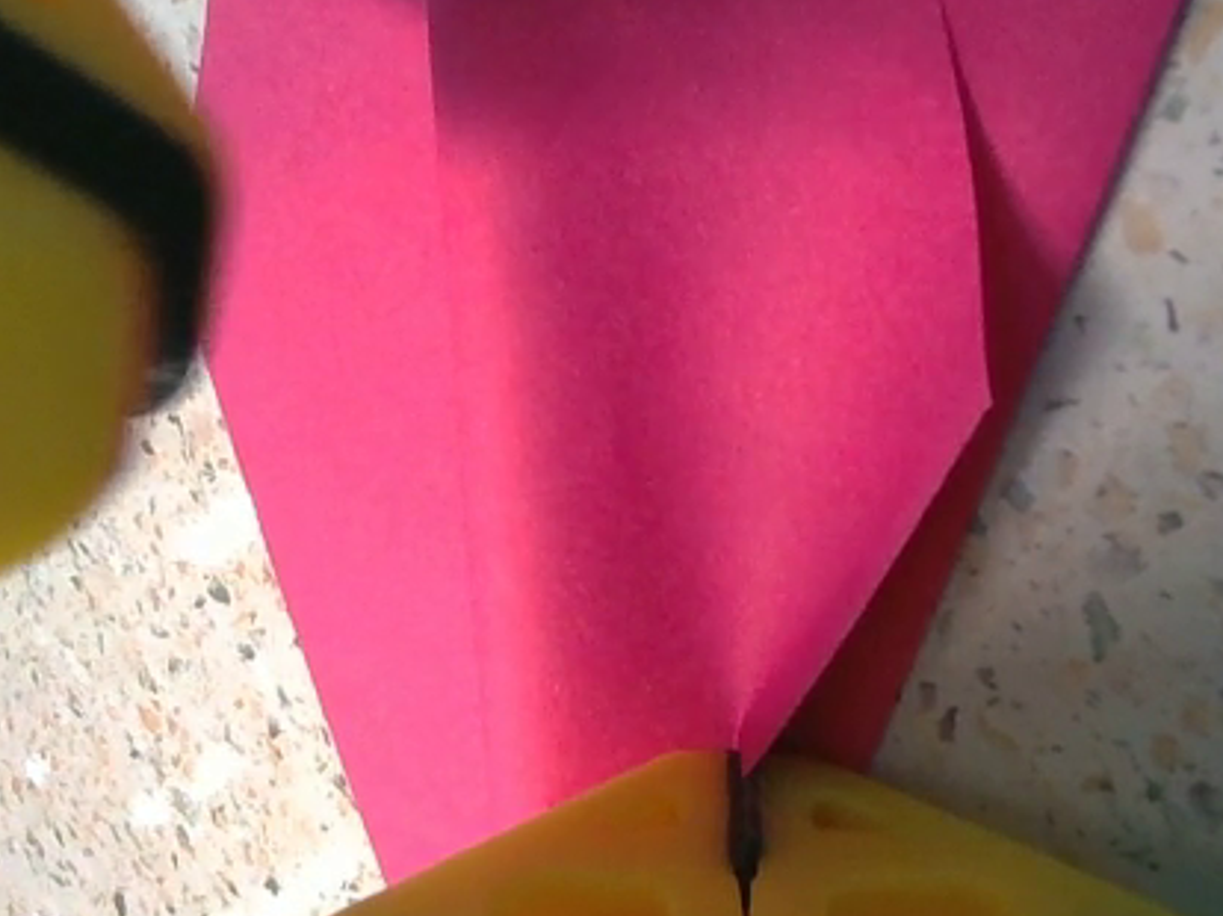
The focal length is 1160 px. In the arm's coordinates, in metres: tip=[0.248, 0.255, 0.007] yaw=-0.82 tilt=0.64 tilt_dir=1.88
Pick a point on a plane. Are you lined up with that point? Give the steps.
Plane: pixel (642, 169)
Where the gripper would land if lowered straight down: (769, 801)
Gap right in the picture ≈ -0.007 m
Gap up in the picture ≈ 0.051 m
Picture right, in the arm's axes = (cos(yaw), sin(yaw)) = (cos(-0.82), sin(-0.82)) = (0.682, -0.731)
Picture up, in the arm's axes = (-sin(yaw), cos(yaw)) = (0.731, 0.682)
Move = gap right × picture right + gap up × picture up = -0.007 × (0.682, -0.731) + 0.051 × (0.731, 0.682) = (0.033, 0.040) m
Target = tip + move = (0.248, 0.255) + (0.033, 0.040) = (0.281, 0.295) m
Length of the move = √(0.033² + 0.040²) = 0.052 m
Lined up (within 0.02 m)? 0.052 ≥ 0.02, so no
